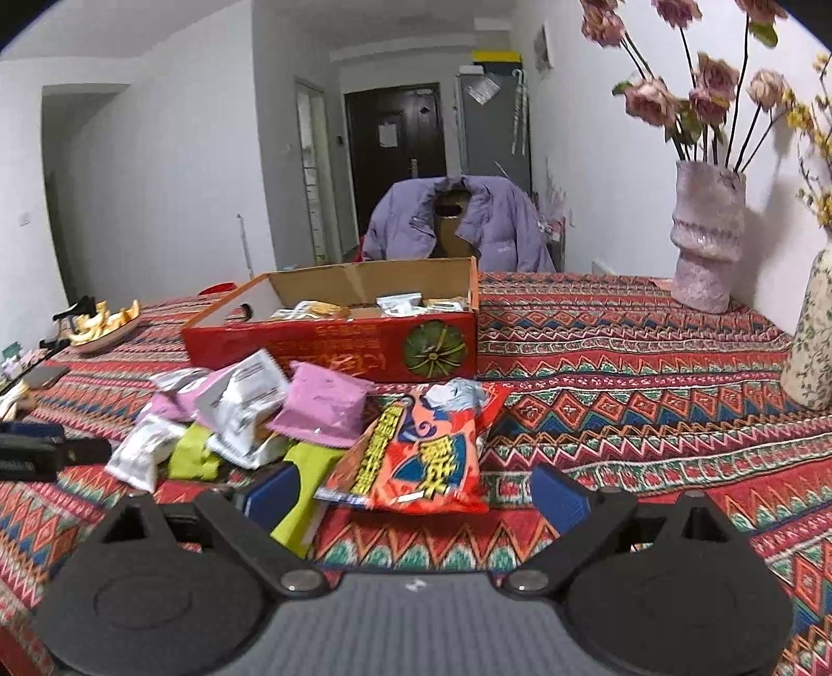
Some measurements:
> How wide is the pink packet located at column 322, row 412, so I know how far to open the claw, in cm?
Around 6.0 centimetres.
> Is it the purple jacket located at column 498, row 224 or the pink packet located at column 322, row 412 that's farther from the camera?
The purple jacket.
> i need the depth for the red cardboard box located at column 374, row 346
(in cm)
Around 35.1 centimetres.
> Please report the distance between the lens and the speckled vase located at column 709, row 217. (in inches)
Around 16.3 inches.
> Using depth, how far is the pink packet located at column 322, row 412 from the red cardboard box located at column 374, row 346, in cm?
Around 9.5 centimetres.
